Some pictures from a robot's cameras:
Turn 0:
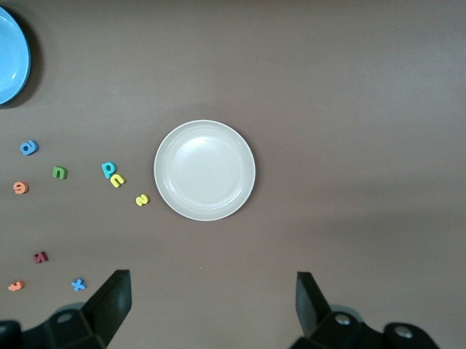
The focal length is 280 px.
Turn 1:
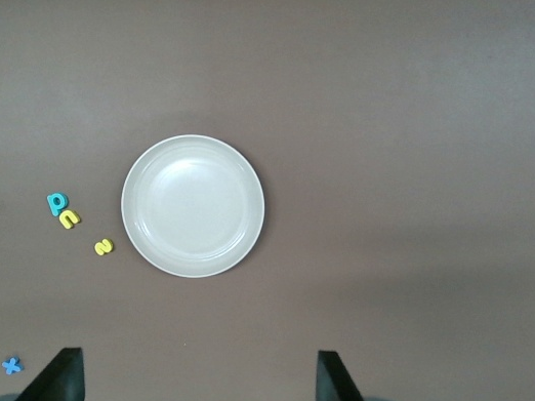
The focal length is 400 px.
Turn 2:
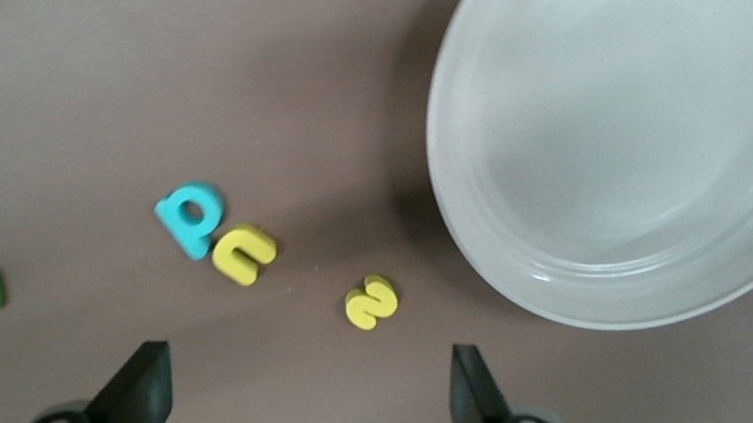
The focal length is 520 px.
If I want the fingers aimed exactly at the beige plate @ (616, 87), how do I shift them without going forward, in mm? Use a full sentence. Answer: You point straight at the beige plate @ (616, 87) after moving 129 mm right and 89 mm up.
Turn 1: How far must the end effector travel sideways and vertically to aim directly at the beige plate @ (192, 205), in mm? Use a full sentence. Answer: The planar move that aligns the end effector with the beige plate @ (192, 205) is 39 mm left and 26 mm up.
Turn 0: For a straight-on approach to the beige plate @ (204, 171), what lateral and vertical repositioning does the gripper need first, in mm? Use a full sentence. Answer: The lateral and vertical move bringing the gripper in line with the beige plate @ (204, 171) is 45 mm left and 21 mm up.
